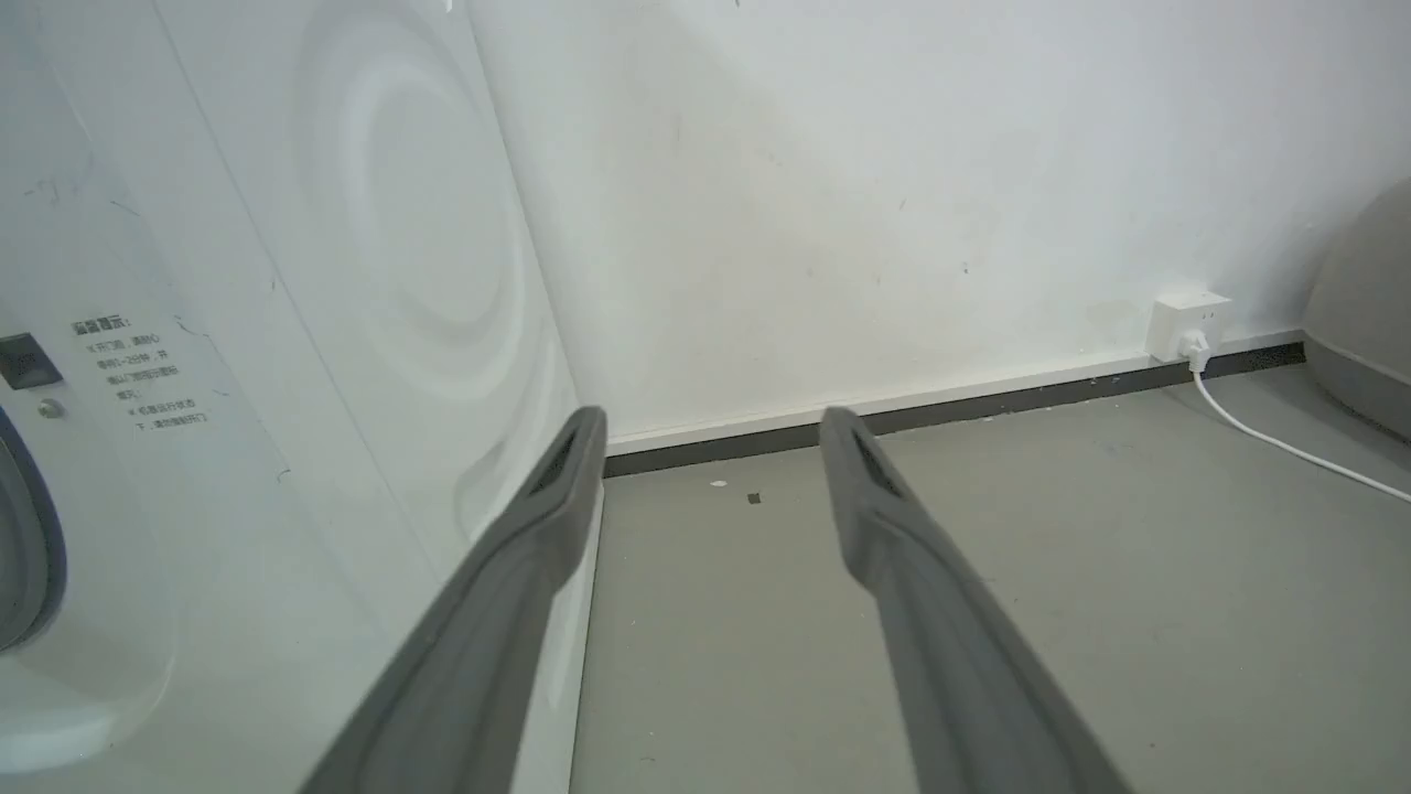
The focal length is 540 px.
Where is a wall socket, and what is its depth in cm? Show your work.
Location: (1193, 310)
Edge pixels: (1151, 319), (1222, 334)
Apparent size = √((1222 - 1151)² + (334 - 319)²) = 73 px
True size ≈ 10.1 cm
Depth = focal length × true size / apparent size = 540 × 10.1 / 73 = 74.7 cm
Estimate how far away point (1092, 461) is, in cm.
74.5
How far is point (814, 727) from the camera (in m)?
0.50
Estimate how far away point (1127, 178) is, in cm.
70.7
